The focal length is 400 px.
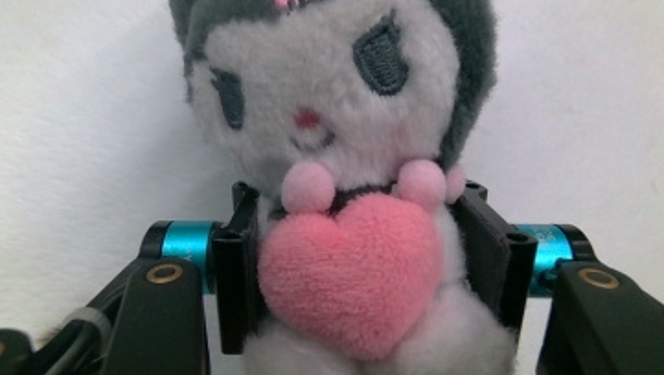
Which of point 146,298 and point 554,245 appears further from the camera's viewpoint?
point 554,245

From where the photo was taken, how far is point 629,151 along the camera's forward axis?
165 mm

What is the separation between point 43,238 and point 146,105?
0.057 meters

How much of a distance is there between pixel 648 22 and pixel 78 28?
23.4cm

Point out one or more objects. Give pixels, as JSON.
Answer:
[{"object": "plush toy", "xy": [332, 120]}]

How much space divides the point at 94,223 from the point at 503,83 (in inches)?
6.39

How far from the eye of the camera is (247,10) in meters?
0.062

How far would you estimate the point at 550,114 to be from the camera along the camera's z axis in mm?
163

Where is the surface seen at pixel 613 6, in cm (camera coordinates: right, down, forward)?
(12.2, -7.9, 17.6)

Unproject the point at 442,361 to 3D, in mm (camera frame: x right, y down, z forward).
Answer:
(18, 29, 66)

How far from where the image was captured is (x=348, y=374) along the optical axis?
2.64 inches

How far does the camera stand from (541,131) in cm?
16.1

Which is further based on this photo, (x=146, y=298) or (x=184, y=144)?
(x=184, y=144)

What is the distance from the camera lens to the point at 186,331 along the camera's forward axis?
5.6 centimetres

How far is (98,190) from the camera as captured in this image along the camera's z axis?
0.135m

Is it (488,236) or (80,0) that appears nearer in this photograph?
(488,236)

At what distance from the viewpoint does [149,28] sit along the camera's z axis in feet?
0.484

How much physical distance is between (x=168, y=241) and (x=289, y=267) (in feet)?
0.104
